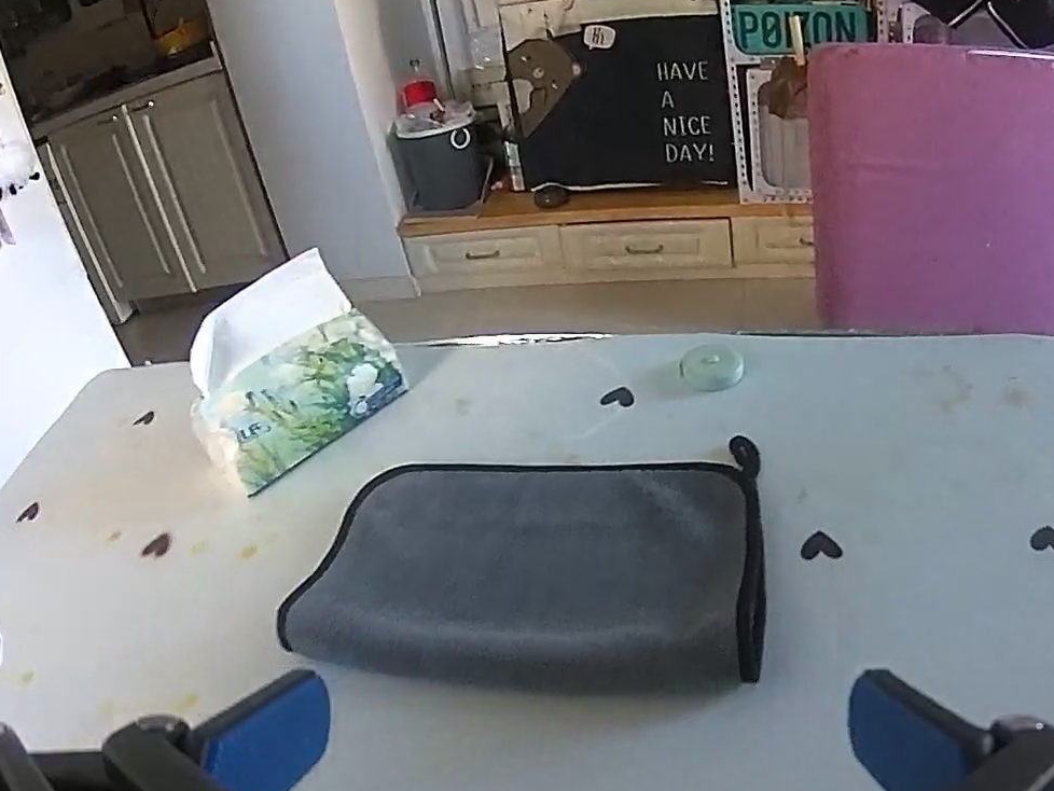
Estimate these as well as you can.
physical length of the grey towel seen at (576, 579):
0.301 m
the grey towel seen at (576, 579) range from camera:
0.500 m
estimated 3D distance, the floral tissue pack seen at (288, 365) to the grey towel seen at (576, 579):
0.316 m
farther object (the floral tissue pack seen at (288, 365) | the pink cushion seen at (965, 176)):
the pink cushion
